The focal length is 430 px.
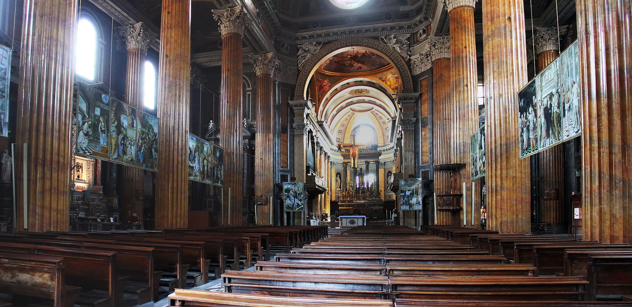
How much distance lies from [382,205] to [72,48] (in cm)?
3642

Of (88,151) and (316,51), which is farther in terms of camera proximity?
(316,51)

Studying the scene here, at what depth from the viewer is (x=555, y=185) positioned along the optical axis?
56.7ft

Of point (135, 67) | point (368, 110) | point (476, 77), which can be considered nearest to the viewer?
point (476, 77)

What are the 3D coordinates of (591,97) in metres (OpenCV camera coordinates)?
(4.00, -0.82, 6.21)

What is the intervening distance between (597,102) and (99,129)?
376 inches

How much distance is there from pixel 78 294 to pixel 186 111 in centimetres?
936

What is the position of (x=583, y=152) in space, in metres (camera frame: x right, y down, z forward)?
(4.00, -0.01, 6.39)

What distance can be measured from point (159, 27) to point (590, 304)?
2177cm

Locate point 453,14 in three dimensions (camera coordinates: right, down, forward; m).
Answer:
(5.15, -5.22, 16.02)

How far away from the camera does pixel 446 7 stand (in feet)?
54.5

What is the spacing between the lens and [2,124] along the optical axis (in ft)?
22.6

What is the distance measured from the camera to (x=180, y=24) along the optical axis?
12.9m

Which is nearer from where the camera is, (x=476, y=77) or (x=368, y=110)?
(x=476, y=77)

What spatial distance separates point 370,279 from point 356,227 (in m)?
16.9

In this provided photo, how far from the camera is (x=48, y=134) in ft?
24.5

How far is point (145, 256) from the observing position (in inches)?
184

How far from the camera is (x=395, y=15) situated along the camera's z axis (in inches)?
985

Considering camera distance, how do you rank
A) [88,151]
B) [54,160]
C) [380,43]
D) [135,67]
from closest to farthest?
[54,160], [88,151], [135,67], [380,43]

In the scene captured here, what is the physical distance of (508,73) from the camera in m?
10.2

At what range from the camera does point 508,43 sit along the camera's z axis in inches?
405

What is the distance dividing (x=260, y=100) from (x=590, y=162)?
60.9 feet
